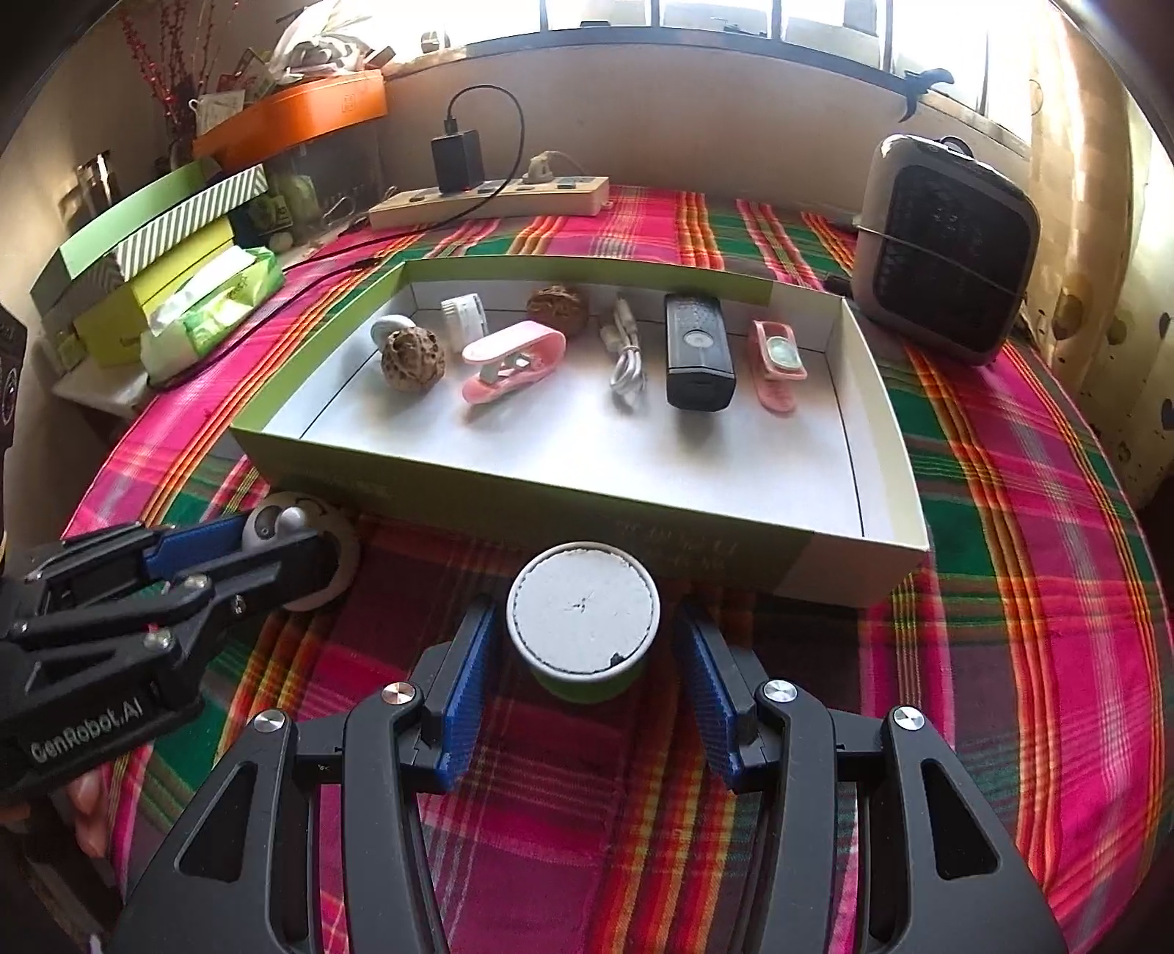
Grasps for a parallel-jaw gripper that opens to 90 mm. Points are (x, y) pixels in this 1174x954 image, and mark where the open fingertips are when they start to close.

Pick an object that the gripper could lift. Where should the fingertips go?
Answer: [[365, 429], [440, 335]]

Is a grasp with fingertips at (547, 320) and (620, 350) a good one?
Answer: No

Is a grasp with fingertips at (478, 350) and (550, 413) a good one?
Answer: Yes

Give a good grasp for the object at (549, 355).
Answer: [[440, 418], [585, 345]]

